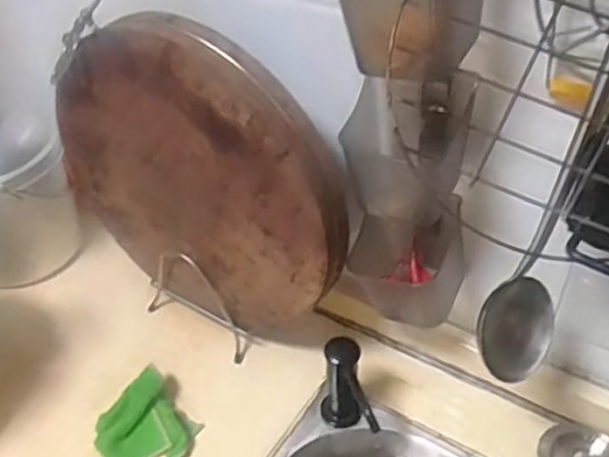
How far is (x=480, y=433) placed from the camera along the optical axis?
736 millimetres

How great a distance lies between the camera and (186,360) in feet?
2.707

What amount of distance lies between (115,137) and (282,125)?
0.247m

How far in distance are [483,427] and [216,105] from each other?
459 millimetres

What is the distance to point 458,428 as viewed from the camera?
0.746m

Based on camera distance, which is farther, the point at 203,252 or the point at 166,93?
the point at 203,252

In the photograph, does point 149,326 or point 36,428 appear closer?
point 36,428

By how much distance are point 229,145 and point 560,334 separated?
15.74 inches

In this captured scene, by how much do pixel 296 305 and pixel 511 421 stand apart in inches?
10.61

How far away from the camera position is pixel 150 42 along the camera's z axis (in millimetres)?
599

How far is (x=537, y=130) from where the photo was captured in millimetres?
586

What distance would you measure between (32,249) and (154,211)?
268 millimetres

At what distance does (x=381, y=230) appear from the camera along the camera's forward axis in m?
0.734

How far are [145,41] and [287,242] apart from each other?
0.236 meters

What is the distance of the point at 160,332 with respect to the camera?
2.826ft

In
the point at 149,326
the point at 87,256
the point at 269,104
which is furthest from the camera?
the point at 87,256

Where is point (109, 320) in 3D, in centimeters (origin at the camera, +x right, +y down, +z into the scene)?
(-26.7, 12.6, 87.1)

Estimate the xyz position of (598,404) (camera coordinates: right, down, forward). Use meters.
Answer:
(0.309, 0.185, 0.714)

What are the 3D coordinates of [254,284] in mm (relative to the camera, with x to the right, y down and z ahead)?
(-57, 61, 717)

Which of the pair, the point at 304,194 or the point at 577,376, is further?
the point at 577,376

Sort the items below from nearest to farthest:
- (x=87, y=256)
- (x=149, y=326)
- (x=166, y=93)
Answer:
(x=166, y=93) < (x=149, y=326) < (x=87, y=256)

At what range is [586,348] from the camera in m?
0.706

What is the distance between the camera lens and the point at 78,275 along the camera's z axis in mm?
945
